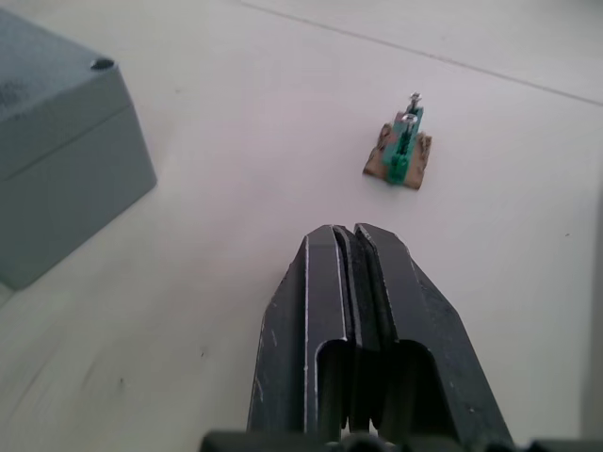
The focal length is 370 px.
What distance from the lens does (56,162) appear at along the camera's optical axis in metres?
0.115

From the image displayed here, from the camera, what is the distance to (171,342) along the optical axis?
0.118 meters

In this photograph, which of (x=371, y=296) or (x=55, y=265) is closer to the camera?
(x=371, y=296)

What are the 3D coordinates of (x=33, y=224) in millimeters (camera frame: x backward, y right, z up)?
(-119, -87, 0)

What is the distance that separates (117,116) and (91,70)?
0.016m

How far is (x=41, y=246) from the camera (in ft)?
0.412

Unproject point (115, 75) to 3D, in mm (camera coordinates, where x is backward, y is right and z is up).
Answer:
(-118, -60, 48)

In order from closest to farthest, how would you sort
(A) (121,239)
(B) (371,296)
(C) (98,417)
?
(B) (371,296), (C) (98,417), (A) (121,239)

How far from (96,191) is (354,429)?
0.390ft

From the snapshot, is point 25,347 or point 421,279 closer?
point 421,279

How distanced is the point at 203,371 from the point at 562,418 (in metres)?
0.106

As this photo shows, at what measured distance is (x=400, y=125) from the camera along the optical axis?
0.169m

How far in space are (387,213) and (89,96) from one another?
115 millimetres

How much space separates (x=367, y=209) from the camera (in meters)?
0.156

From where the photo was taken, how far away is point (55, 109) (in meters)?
0.107

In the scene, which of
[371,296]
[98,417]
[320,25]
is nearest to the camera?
[371,296]

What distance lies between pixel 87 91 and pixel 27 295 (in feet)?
0.242

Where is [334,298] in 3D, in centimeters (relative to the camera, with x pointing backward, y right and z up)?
(-6.5, 0.6, -1.3)

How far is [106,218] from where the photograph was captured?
145 mm

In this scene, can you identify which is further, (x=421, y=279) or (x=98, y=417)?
(x=98, y=417)

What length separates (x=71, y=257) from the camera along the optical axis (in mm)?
138

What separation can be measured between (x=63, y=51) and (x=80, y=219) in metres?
0.057

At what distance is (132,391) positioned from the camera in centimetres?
10.9
